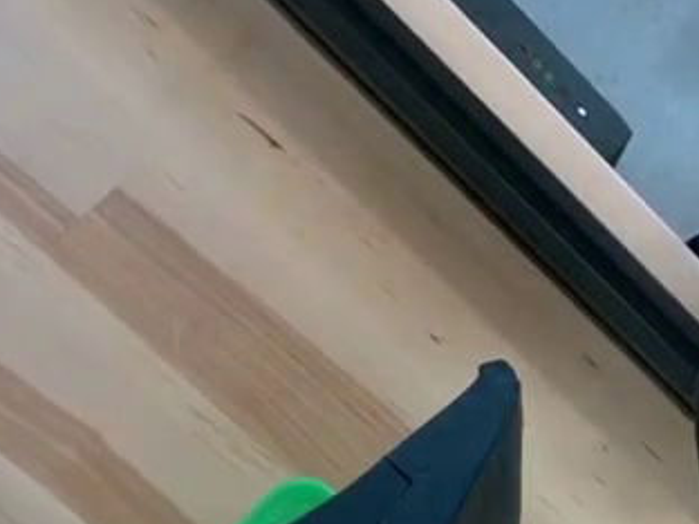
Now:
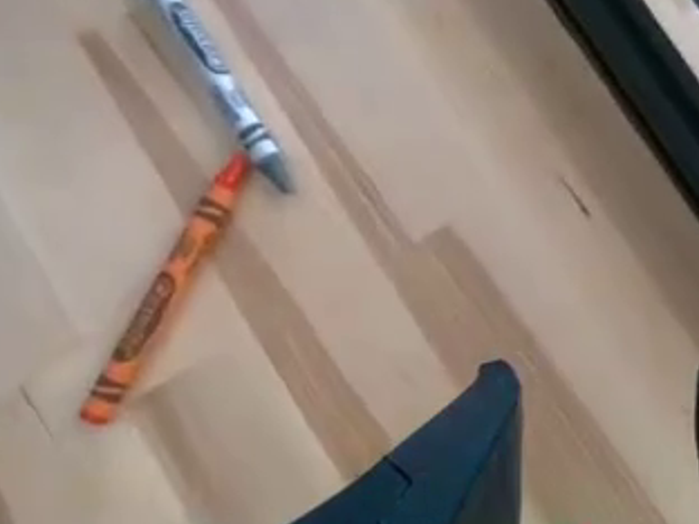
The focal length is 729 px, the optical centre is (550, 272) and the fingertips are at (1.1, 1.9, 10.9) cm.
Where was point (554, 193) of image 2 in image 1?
[234, 130]
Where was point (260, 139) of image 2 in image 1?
out of view
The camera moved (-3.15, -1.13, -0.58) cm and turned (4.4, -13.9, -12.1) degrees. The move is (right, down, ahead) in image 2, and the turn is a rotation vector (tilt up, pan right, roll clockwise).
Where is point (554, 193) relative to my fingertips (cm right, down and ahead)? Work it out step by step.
Same point in image 1: (234, 130)
Lens distortion: small
With the camera's turn undone = (234, 130) rotated by (-4.4, 13.9, 12.1) degrees = (457, 154)
Shift in x = 457 − 554 = -97 px
Pixels from centre = 457 − 550 = -93 px
Depth = (focal length × move right − pixels from centre × move ahead) ÷ shift = (729 × (-3.15) − (-93) × (-0.58)) ÷ (-97) = (-2296.35 − 53.94) ÷ (-97) = -2350.29 ÷ (-97) = 24.2 cm
Right of the camera = (x − centre x) × depth ÷ focal length = (554 − 550) × 24.2 ÷ 729 = 0.1 cm
Down from the camera = (y − centre y) × depth ÷ focal length = (193 − 272) × 24.2 ÷ 729 = -2.6 cm
Offset = (right, down, depth) − fingertips = (0.1, -2.6, 24.2) − (1.1, 1.9, 10.9) = (-1.0, -4.5, 13.3) cm
Would the fingertips close on that exact spot? no
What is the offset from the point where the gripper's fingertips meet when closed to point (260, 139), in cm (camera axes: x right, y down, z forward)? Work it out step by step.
Same point in image 1: out of view, so can't triangulate
Depth ≈ 23.0 cm
Right of the camera = (x − centre x) × depth ÷ focal length = (260 − 550) × 23.0 ÷ 729 = -9.1 cm
Down from the camera = (y − centre y) × depth ÷ focal length = (139 − 272) × 23.0 ÷ 729 = -4.2 cm
Offset = (right, down, depth) − fingertips = (-9.1, -4.2, 23.0) − (1.1, 1.9, 10.9) = (-10.2, -6.1, 12.1) cm
Would the fingertips close on that exact spot? no
